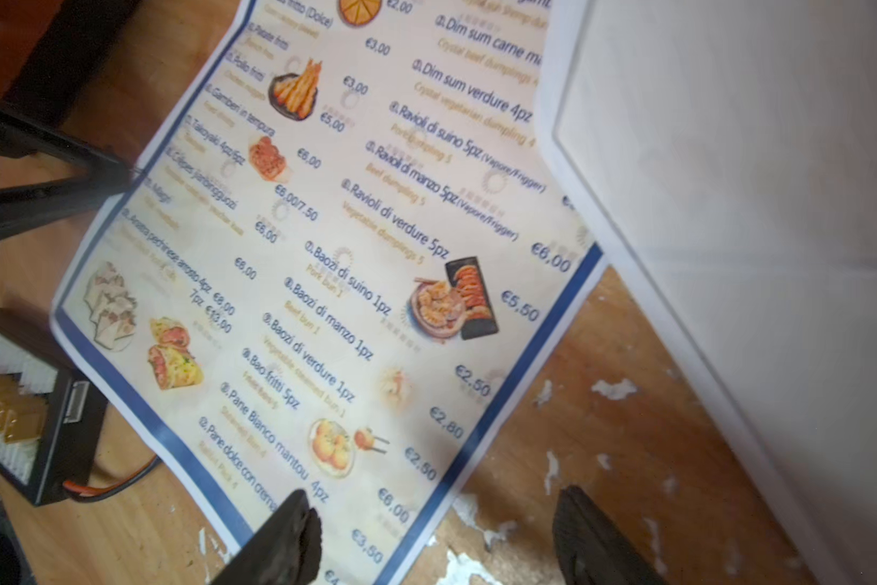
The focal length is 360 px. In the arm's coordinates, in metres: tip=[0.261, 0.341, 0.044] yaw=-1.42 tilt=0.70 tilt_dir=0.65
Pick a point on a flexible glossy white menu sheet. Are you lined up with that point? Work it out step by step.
Flexible glossy white menu sheet: pixel (328, 284)
Where the gripper would land, going straight down: (470, 476)
Error right in the picture ≈ -0.060 m
Error up in the picture ≈ 0.064 m
Picture right, in the arm's axes = (cos(yaw), sin(yaw)) = (cos(-1.42), sin(-1.42)) = (0.150, -0.989)
Picture up, in the arm's axes = (-sin(yaw), cos(yaw)) = (0.989, 0.150)
Move = error right × picture right + error up × picture up = -0.060 × (0.150, -0.989) + 0.064 × (0.989, 0.150) = (0.054, 0.069) m
Target = tip + move = (0.261, 0.341) + (0.054, 0.069) = (0.315, 0.410) m
Length of the move = √(0.054² + 0.069²) = 0.088 m
Lined up (within 0.02 m)? 0.088 ≥ 0.02, so no
